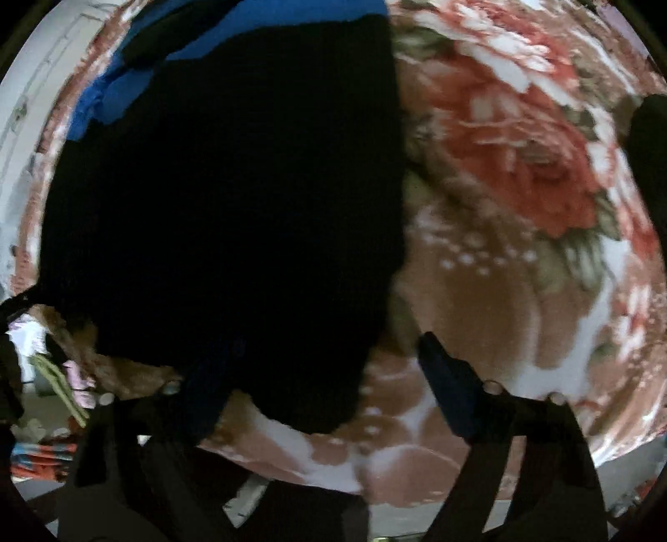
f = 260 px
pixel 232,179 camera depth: 4.6 in.
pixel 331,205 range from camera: 4.6 in.
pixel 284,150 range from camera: 4.7 in.
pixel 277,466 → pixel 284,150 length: 6.8 in.
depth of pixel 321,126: 4.8 in.
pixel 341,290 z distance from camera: 4.5 in.
